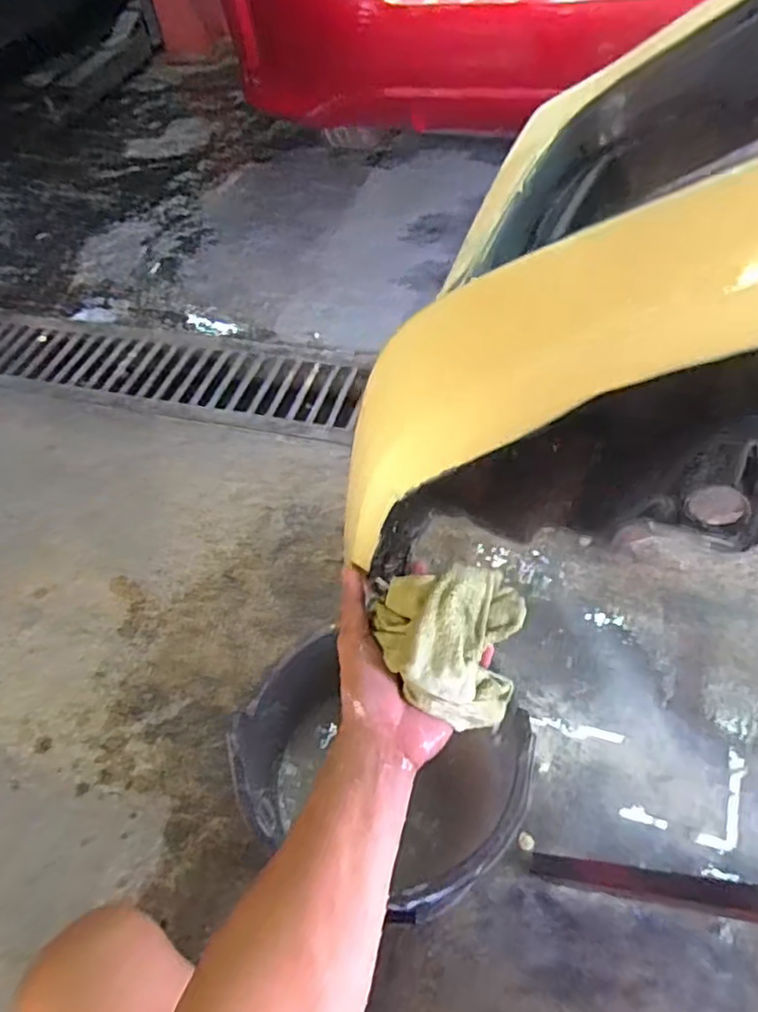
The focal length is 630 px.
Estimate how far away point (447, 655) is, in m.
0.43
